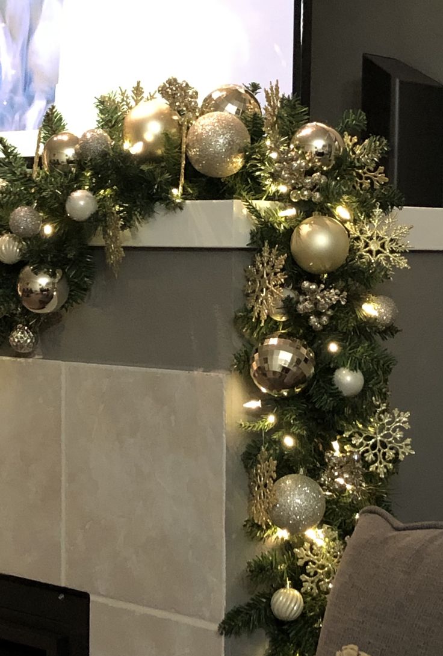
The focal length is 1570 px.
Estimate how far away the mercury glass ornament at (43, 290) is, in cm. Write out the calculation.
Endpoints: (17, 290), (68, 290)
Real size ~ 9.3 cm
Size in the image = 68 - 17 = 51 px
Depth = focal length * real size / size in the image = 1570 * 9.3 / 51 = 286.3 cm
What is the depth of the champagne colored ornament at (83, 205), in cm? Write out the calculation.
Endpoints: (65, 205), (98, 205)
Real size ~ 5.8 cm
Size in the image = 98 - 65 = 33 px
Depth = focal length * real size / size in the image = 1570 * 5.8 / 33 = 275.9 cm
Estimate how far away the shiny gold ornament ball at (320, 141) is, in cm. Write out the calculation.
Endpoints: (299, 129), (340, 155)
Real size ~ 8.3 cm
Size in the image = sqrt((340 - 299)**2 + (155 - 129)**2) = 49 px
Depth = focal length * real size / size in the image = 1570 * 8.3 / 49 = 265.9 cm
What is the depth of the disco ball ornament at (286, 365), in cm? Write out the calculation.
Endpoints: (250, 365), (315, 365)
Real size ~ 11.1 cm
Size in the image = 315 - 250 = 65 px
Depth = focal length * real size / size in the image = 1570 * 11.1 / 65 = 268.1 cm
